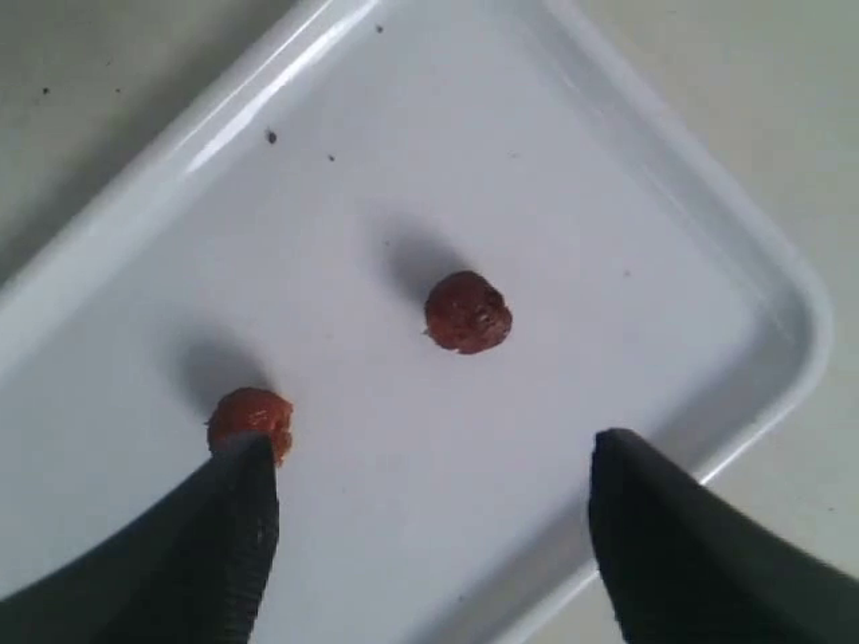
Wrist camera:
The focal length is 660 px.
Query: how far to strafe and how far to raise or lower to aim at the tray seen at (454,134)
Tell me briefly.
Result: Correction is 8 mm to the right and 47 mm up.
